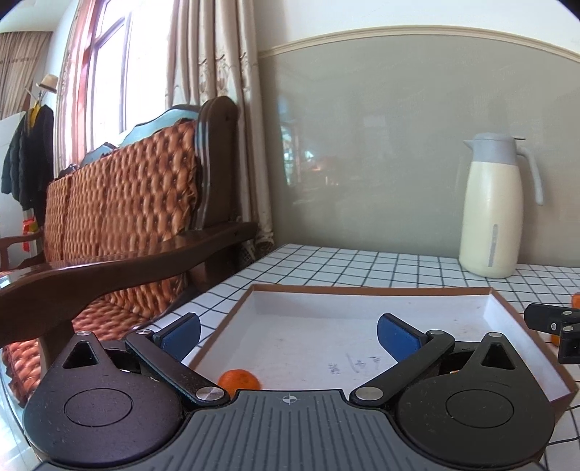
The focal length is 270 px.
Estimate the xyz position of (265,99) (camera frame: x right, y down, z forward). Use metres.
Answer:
(-0.067, -0.421, 0.671)

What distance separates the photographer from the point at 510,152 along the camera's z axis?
34.8 cm

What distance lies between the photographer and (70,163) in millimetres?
1263

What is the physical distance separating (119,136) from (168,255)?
117.8 centimetres

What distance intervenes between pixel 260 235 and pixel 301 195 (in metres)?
0.155

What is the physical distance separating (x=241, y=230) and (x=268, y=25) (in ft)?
2.099

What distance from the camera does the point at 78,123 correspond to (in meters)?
1.280

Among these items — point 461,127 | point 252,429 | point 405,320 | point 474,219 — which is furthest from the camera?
point 461,127

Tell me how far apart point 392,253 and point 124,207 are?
0.777 meters

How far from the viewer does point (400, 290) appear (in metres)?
0.317

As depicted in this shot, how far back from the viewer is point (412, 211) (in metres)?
0.587

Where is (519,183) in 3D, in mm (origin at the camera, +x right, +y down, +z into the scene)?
(430, -125, 361)

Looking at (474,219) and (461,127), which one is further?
(461,127)

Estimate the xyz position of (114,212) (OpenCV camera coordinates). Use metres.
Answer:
(-0.576, -0.126, 0.753)

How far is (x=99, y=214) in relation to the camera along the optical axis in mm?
819

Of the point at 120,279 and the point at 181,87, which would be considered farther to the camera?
the point at 181,87

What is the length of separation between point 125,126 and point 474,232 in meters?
1.552

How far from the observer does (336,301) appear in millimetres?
333

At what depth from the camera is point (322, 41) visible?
1.813ft

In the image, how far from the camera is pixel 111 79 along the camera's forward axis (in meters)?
1.173

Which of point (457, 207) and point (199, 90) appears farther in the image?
point (199, 90)

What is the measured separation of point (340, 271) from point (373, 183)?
247mm

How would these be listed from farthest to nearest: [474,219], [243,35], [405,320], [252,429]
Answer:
[243,35] → [474,219] → [405,320] → [252,429]
